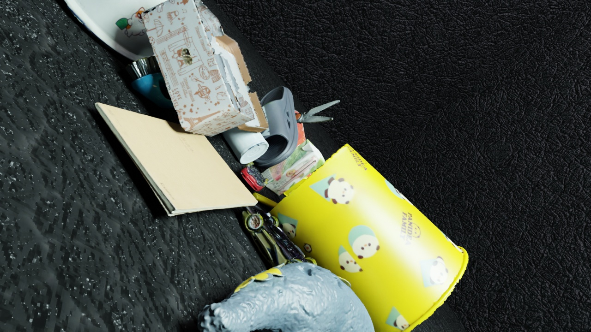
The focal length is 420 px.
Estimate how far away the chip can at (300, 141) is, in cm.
96.9
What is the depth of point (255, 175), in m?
0.734
